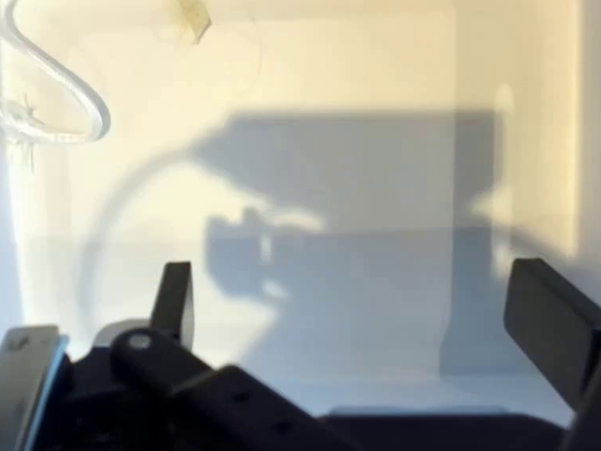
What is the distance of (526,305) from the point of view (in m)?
0.159

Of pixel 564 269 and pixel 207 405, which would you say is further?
pixel 564 269

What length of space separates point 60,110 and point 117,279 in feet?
0.378

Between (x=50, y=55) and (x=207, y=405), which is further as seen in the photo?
(x=50, y=55)

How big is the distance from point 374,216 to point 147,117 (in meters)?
0.157

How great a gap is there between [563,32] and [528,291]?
0.873ft

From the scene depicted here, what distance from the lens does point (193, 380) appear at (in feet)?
0.329

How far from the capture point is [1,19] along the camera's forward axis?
340 mm

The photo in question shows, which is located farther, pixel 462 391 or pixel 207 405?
pixel 462 391

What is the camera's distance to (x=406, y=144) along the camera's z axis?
369 millimetres

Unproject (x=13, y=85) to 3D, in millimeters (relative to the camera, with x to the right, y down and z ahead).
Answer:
(-181, -89, 351)

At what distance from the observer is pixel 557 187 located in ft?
1.219

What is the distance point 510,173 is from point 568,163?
33 mm

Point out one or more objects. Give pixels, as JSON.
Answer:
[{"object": "looping white cord", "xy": [55, 66]}]

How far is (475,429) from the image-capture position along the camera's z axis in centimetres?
9.9

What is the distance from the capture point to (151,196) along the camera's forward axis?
0.369 metres

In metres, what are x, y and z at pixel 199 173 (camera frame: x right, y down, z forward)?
(-0.065, -0.034, 0.367)

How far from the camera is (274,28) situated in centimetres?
35.6
